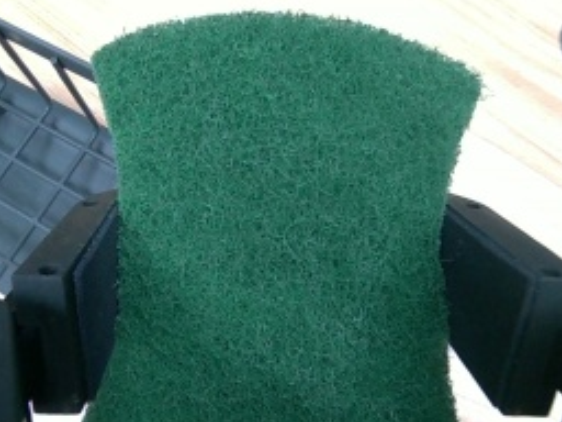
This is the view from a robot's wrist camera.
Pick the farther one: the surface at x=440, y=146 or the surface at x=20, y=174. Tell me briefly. The surface at x=20, y=174, I'd say.
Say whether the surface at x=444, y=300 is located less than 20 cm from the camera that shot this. yes
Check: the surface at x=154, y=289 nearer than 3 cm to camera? no
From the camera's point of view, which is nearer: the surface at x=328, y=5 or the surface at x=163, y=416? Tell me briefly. The surface at x=163, y=416 is in front.
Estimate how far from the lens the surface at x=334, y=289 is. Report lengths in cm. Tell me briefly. 8.0 cm, roughly.
